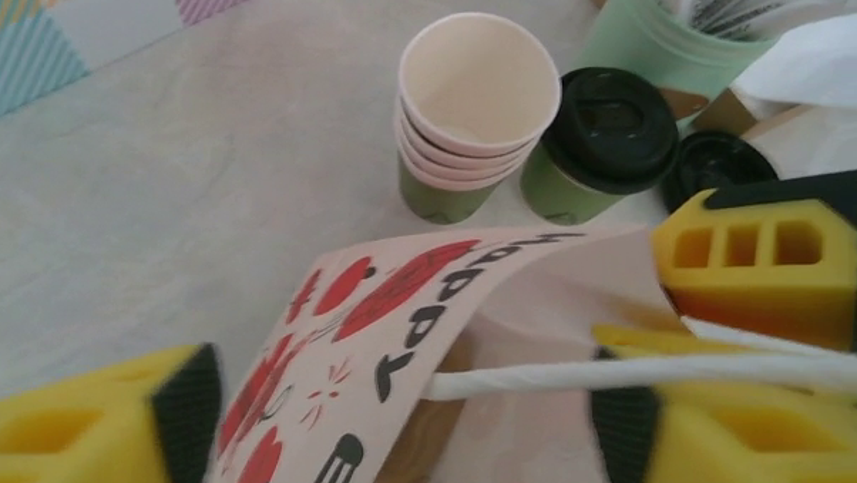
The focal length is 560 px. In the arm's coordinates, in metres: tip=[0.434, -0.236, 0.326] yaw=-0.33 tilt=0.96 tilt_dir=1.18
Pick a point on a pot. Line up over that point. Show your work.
Pot: pixel (665, 34)
Going straight down, the gripper lands at: (363, 445)
Error right in the picture ≈ 0.177 m
Error up in the picture ≈ 0.223 m
Picture right, in the arm's axes = (cos(yaw), sin(yaw)) = (cos(-0.33), sin(-0.33)) = (0.946, -0.324)
Picture up, in the arm's axes = (-sin(yaw), cos(yaw)) = (0.324, 0.946)
Move = error right × picture right + error up × picture up = 0.177 × (0.946, -0.324) + 0.223 × (0.324, 0.946) = (0.240, 0.154) m
Target = tip + move = (0.434, -0.236) + (0.240, 0.154) = (0.674, -0.082) m
Length of the move = √(0.240² + 0.154²) = 0.285 m
Lined up already (within 0.02 m)? 0.285 ≥ 0.02, so no
